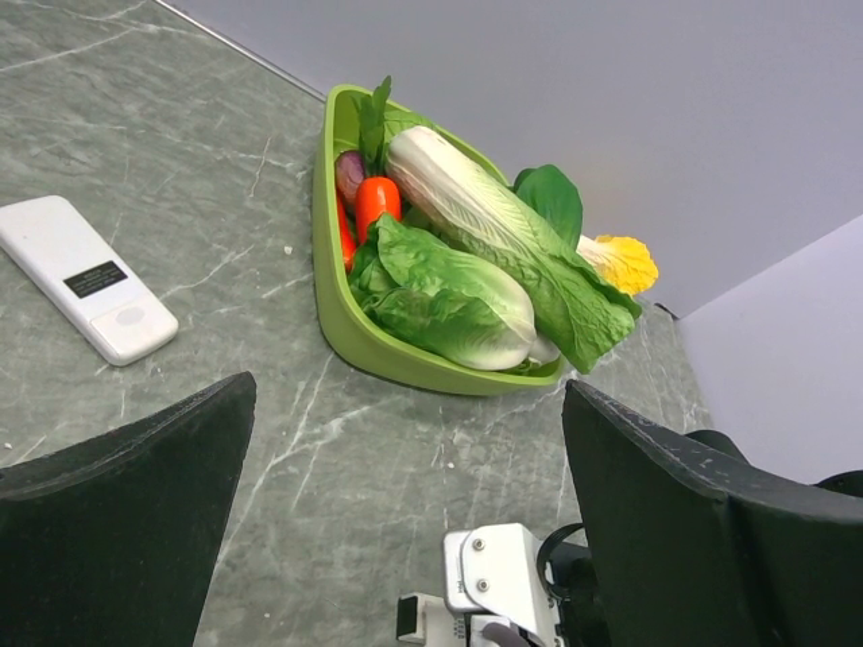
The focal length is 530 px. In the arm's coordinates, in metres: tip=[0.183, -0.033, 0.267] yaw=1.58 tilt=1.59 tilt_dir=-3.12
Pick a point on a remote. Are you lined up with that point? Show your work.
Remote: at (46, 236)
Where the gripper would land if lowered vertically: (153, 585)
Offset right in the picture ≈ -0.144 m
Offset up in the picture ≈ 0.194 m
Picture right, in the arm's axes = (cos(yaw), sin(yaw)) = (cos(1.58), sin(1.58)) = (-0.009, 1.000)
Picture up, in the arm's axes = (-sin(yaw), cos(yaw)) = (-1.000, -0.009)
Move = offset right × picture right + offset up × picture up = -0.144 × (-0.009, 1.000) + 0.194 × (-1.000, -0.009) = (-0.193, -0.146) m
Goal = tip + move = (0.183, -0.033) + (-0.193, -0.146) = (-0.010, -0.179) m
Distance to move = √((-0.193)² + (-0.146)²) = 0.242 m
Lined up (within 0.02 m)? 0.242 ≥ 0.02, so no
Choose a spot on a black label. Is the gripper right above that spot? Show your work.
Black label: at (85, 283)
Where the gripper would land if lowered vertically: (153, 585)
Offset right in the picture ≈ -0.109 m
Offset up in the picture ≈ 0.169 m
Picture right, in the arm's axes = (cos(yaw), sin(yaw)) = (cos(1.58), sin(1.58)) = (-0.009, 1.000)
Picture up, in the arm's axes = (-sin(yaw), cos(yaw)) = (-1.000, -0.009)
Move = offset right × picture right + offset up × picture up = -0.109 × (-0.009, 1.000) + 0.169 × (-1.000, -0.009) = (-0.168, -0.111) m
Goal = tip + move = (0.183, -0.033) + (-0.168, -0.111) = (0.015, -0.144) m
Distance to move = √((-0.168)² + (-0.111)²) = 0.201 m
Lined up (within 0.02 m)? 0.201 ≥ 0.02, so no
